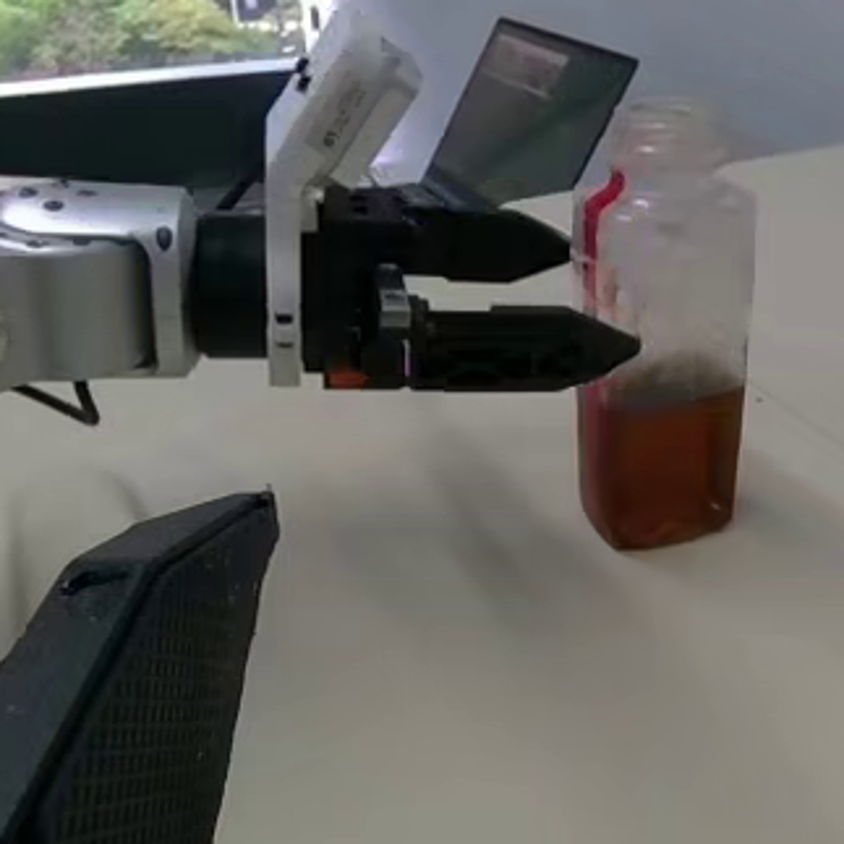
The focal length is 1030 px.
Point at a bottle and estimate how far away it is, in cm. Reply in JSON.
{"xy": [665, 233], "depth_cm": 32.4}
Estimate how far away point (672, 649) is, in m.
0.329
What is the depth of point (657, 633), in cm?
33.5
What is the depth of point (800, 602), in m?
0.347
